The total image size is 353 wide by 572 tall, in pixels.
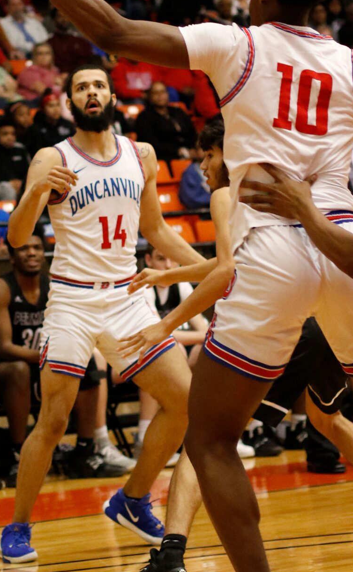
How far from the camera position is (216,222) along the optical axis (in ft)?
14.1

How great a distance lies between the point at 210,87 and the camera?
13.2 meters

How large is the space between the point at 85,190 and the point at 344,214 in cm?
234

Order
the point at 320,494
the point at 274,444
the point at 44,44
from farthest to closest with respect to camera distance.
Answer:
1. the point at 44,44
2. the point at 274,444
3. the point at 320,494

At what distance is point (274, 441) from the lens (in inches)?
333

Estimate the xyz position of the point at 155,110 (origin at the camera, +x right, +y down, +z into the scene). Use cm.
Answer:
(-23, -197, 1192)

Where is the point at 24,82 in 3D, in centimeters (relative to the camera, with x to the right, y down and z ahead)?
(-175, -234, 1224)

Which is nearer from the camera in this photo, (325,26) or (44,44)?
(44,44)

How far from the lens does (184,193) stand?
11194 millimetres

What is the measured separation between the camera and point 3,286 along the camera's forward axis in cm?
791

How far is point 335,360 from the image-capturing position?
5.16m

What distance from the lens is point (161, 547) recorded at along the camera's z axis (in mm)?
4559

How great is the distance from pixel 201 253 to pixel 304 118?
6666 mm

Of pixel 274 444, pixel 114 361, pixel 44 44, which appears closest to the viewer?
pixel 114 361

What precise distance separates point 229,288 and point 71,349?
2066 millimetres

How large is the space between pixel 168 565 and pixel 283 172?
1986 millimetres

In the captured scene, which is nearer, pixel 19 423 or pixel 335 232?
pixel 335 232

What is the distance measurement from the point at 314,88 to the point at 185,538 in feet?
7.17

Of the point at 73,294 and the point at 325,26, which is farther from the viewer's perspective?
the point at 325,26

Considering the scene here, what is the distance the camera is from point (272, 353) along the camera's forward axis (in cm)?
320

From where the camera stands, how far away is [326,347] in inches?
203

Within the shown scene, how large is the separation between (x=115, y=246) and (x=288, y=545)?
5.63 feet

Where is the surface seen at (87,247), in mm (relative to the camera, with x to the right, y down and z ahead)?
(-453, -196, 5429)
